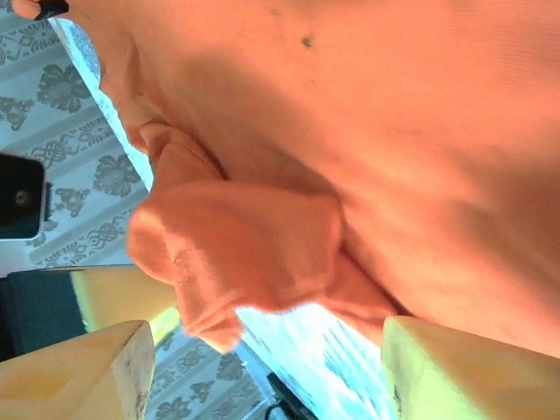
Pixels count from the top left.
I need the distance between the fingertips and the orange cloth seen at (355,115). Answer in a sentence.
Answer:
The separation between the fingertips and the orange cloth measures 6 centimetres.
